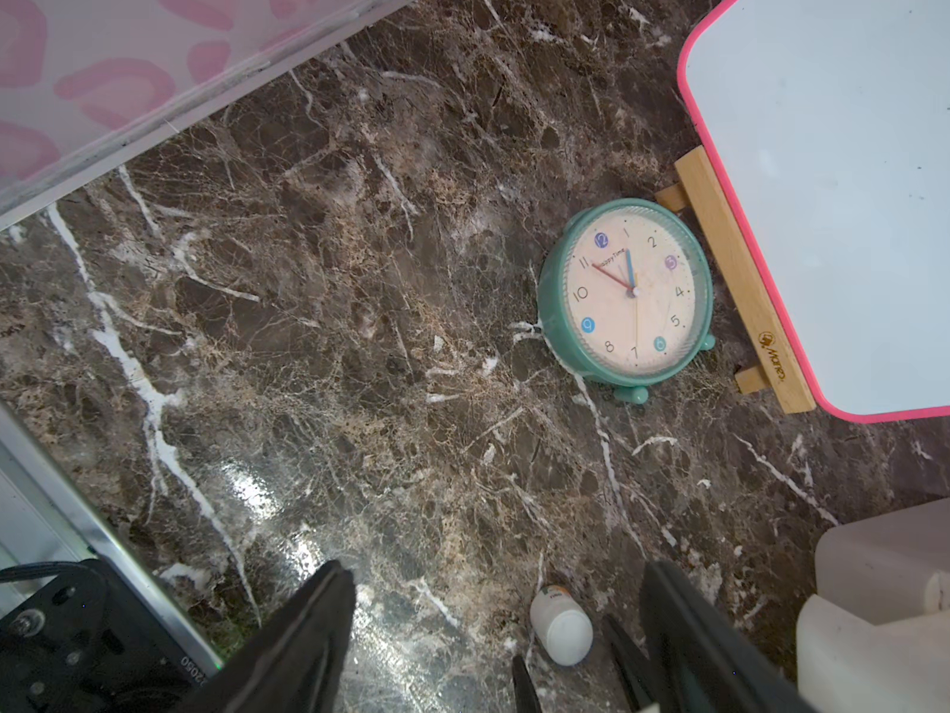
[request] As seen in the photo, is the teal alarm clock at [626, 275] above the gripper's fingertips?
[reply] yes
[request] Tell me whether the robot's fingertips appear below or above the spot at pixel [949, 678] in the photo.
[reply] above
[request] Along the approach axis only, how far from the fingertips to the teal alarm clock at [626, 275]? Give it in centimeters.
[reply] 21.5
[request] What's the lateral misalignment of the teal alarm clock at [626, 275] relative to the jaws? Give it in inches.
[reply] 3.6 to the right
